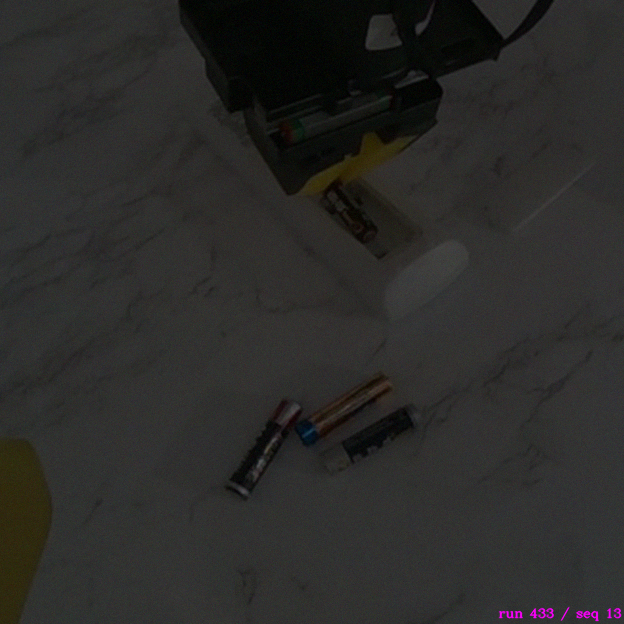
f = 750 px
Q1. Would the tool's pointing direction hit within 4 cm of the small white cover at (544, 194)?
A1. no

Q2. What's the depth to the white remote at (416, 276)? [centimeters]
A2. around 32.6 cm

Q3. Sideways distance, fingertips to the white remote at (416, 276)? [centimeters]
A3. left 0.5 cm

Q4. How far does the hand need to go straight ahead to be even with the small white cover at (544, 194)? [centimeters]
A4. around 26.5 cm

